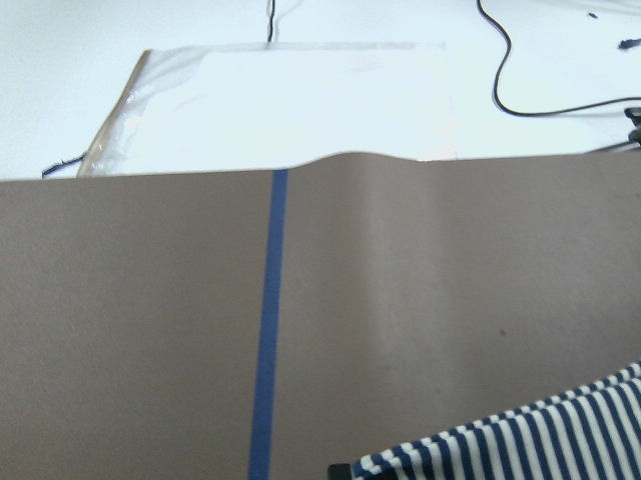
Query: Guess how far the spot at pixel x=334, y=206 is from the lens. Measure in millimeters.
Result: 291 millimeters
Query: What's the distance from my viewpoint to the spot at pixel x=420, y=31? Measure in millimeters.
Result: 557 millimeters
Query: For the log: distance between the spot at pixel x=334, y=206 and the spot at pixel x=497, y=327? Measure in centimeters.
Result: 11.8 centimeters
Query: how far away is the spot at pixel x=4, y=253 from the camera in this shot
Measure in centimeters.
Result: 29.8 centimeters
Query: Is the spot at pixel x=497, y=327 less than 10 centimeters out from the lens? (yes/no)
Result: no
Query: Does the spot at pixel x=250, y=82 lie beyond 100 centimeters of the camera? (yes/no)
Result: no
